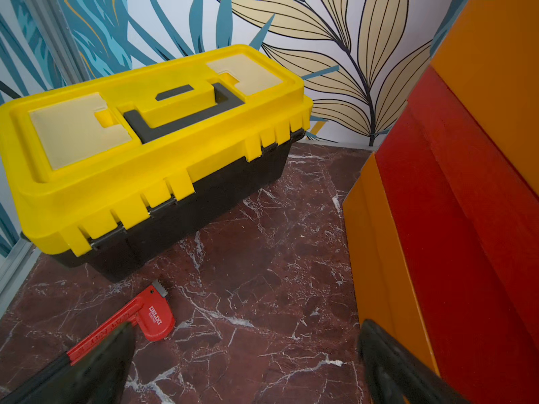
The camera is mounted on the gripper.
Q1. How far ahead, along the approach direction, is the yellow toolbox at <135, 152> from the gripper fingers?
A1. Approx. 14.2 centimeters

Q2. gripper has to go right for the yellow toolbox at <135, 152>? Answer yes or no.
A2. No

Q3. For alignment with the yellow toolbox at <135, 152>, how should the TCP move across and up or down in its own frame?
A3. 10.1 centimeters to the left, then 3.2 centimeters up

